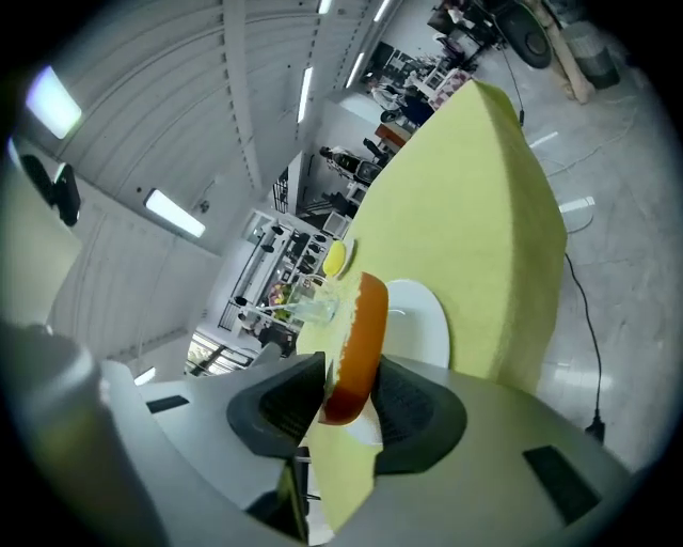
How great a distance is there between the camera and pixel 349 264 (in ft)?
1.383

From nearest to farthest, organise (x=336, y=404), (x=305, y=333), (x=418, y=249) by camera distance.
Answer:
(x=336, y=404), (x=418, y=249), (x=305, y=333)

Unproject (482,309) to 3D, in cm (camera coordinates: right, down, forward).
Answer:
(9.2, 2.3, 8.6)

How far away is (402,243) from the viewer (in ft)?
0.738

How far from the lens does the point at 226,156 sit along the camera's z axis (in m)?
1.976

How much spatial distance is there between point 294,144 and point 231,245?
11.256ft

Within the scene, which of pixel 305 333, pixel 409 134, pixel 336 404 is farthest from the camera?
pixel 409 134

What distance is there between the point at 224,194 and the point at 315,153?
3.934m

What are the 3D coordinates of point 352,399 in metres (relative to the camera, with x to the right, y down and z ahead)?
(0.005, 0.070, 0.078)

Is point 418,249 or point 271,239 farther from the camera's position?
point 271,239

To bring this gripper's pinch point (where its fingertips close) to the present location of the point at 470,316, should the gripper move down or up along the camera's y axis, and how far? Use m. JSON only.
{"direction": "up", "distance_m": 0.024}

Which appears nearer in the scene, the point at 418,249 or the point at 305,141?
the point at 418,249

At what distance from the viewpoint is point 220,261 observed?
3.250m

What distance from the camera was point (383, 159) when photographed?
13.388 ft

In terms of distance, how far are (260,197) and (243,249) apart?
4.331 m

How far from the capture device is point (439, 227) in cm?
16.2

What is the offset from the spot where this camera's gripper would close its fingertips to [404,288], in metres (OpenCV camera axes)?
(0.071, -0.038, 0.058)

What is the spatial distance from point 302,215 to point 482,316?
852.8 centimetres

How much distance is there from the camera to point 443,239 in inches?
5.84

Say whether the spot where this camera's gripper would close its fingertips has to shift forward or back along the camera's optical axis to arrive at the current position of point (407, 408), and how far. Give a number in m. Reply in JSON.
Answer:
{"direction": "back", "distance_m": 0.032}

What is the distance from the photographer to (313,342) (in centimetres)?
42.5

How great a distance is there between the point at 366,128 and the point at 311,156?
7.515 ft

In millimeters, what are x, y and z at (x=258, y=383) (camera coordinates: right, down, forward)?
(-48, 60, 74)

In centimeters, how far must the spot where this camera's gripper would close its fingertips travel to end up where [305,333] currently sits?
47.4

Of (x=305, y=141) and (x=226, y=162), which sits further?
(x=305, y=141)

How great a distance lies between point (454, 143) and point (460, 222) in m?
0.187

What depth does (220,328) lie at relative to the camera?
6.783m
